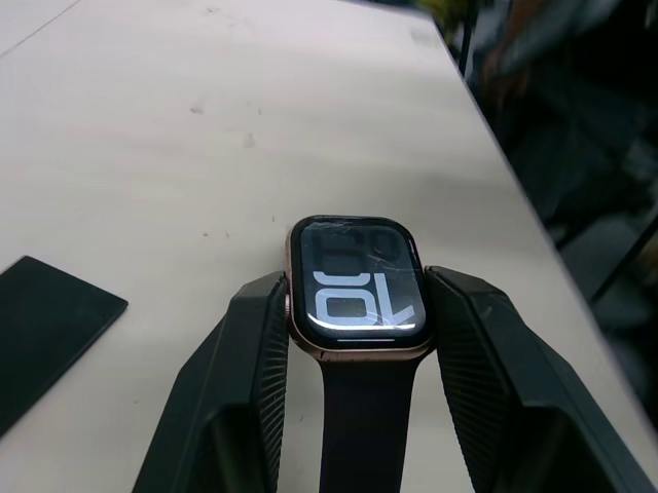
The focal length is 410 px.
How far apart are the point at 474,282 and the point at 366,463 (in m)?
0.05

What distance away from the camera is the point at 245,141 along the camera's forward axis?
0.28 m

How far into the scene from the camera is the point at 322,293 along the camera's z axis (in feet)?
0.30

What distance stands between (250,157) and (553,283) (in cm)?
20.2

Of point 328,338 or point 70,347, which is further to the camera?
point 70,347

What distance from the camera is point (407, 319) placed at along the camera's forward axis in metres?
0.09

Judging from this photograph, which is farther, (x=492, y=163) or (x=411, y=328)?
(x=492, y=163)

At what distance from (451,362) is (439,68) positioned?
0.49 metres

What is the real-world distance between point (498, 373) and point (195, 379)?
0.153ft

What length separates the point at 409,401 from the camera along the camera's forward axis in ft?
0.29

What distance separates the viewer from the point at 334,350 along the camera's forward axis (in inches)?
3.27

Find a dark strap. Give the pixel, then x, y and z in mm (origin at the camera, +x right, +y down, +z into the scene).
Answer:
(365, 430), at (8, 39, 87)

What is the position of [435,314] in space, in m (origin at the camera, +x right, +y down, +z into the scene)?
(0.024, 0.015, 0.093)

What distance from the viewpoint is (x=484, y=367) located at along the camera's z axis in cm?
6.5

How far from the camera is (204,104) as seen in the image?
30.2 centimetres

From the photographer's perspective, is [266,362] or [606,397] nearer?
[266,362]

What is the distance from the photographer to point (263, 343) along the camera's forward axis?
71 millimetres

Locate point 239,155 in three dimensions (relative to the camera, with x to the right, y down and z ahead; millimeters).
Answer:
(-59, -60, 264)
